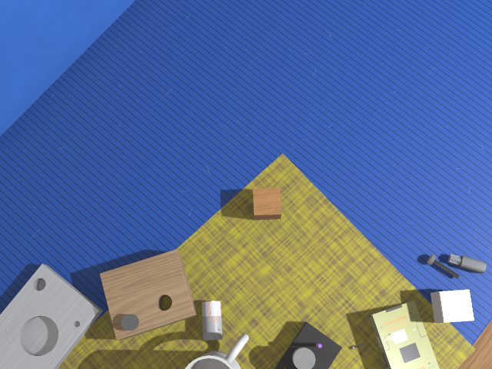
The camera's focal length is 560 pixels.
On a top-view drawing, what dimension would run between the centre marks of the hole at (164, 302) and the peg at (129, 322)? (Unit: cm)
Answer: 5.0 cm
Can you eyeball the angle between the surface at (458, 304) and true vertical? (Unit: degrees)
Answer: 90 deg
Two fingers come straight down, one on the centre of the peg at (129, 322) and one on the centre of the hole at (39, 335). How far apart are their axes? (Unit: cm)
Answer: 12.8 cm
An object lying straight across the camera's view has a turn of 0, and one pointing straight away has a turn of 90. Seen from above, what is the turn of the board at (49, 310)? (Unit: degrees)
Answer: 53 deg
